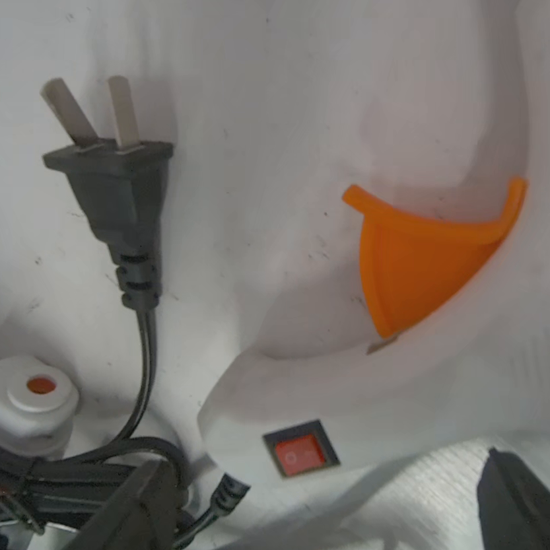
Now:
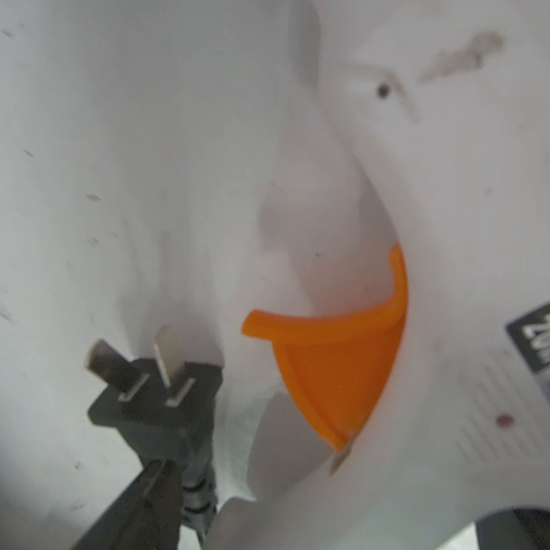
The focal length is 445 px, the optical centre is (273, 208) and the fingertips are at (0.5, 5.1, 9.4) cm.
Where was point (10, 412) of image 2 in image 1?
out of view
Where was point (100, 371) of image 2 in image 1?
[56, 106]
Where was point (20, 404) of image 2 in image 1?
out of view
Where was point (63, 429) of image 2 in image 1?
[27, 224]
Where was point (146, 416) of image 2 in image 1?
[93, 157]
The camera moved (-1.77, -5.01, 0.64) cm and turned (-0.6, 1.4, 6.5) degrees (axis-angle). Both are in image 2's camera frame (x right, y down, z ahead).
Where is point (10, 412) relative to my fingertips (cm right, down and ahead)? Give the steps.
Match in image 1: out of view, so can't triangulate
Estimated depth ≈ 13.8 cm
Right of the camera ≈ -8.2 cm
Down from the camera ≈ 5.9 cm
From the fingertips = (right, down, depth) - fingertips = (-8.2, 5.9, 13.8) - (0.5, 5.1, 9.4) = (-8.7, 0.8, 4.4) cm
Would closing now pinch that exact spot? no
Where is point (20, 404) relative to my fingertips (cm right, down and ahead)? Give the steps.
Match in image 1: out of view, so can't triangulate
Estimated depth ≈ 13.6 cm
Right of the camera ≈ -7.8 cm
Down from the camera ≈ 5.6 cm
From the fingertips = (right, down, depth) - fingertips = (-7.8, 5.6, 13.6) - (0.5, 5.1, 9.4) = (-8.3, 0.5, 4.2) cm
Would closing now pinch that exact spot? no
